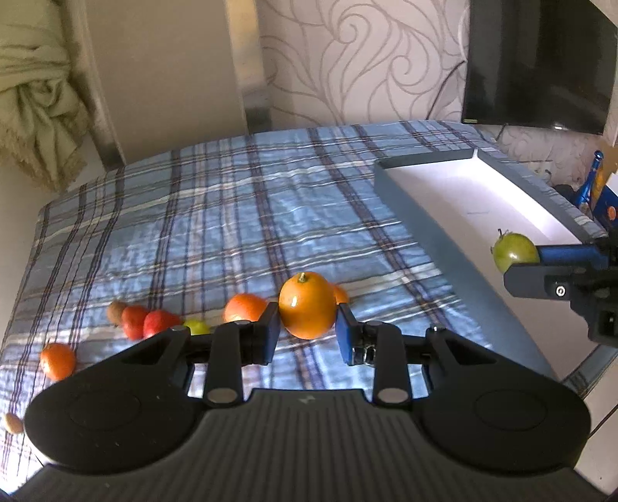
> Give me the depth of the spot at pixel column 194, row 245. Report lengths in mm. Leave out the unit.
300
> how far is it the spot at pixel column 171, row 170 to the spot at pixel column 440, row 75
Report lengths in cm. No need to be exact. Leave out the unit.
64
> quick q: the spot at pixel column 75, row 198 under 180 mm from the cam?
No.
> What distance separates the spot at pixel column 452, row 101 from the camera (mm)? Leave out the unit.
621
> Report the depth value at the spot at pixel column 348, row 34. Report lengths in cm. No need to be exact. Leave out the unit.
49
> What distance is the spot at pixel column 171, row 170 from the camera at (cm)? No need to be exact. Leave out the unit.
41
